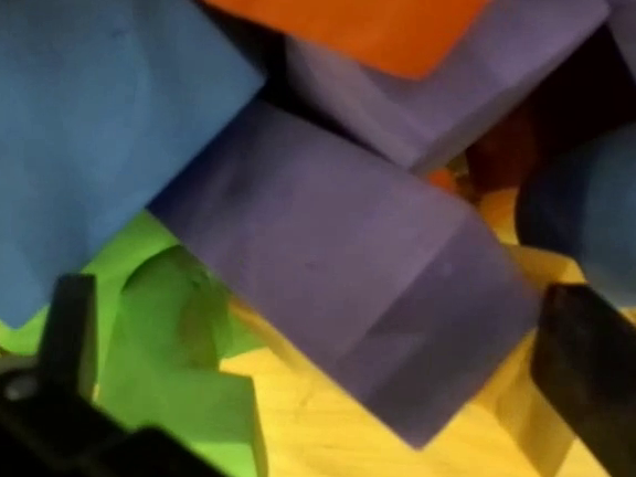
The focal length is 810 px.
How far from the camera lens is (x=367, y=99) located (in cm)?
13.8

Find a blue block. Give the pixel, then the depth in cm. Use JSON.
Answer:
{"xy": [14, 86], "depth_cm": 14.5}

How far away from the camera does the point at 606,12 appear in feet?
0.452

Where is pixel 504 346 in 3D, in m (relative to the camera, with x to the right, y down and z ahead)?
(0.033, 0.020, 0.158)

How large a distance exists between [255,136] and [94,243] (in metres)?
0.041

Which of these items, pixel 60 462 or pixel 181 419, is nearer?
pixel 60 462

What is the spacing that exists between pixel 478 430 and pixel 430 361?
0.092 ft

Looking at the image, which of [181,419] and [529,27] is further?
[181,419]

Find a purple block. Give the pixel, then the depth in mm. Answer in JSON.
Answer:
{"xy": [336, 230], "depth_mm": 150}

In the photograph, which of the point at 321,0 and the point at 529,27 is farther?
the point at 529,27

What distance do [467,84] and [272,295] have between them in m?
0.051

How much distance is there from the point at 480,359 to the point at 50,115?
92 millimetres

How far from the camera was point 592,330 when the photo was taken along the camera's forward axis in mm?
150

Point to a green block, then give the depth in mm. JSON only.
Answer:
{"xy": [180, 384], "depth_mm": 189}

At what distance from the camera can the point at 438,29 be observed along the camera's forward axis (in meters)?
0.113

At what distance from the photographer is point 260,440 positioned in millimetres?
190

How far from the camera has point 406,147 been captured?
0.466 ft

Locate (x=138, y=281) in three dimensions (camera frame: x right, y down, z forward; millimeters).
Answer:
(-48, 12, 213)

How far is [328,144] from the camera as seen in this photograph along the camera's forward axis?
6.29 inches

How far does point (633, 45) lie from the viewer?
15.2 cm
